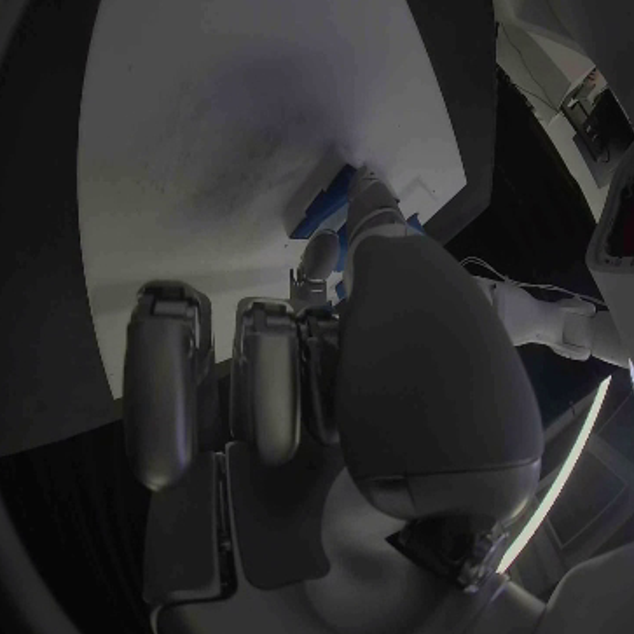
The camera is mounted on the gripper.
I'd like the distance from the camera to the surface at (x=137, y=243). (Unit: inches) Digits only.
3.8
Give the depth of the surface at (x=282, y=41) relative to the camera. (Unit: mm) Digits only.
58
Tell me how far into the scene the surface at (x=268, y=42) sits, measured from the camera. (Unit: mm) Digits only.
57
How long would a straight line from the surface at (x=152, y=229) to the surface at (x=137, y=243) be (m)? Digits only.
0.011
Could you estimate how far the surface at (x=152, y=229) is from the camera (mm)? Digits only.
98
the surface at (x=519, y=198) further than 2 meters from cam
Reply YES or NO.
NO
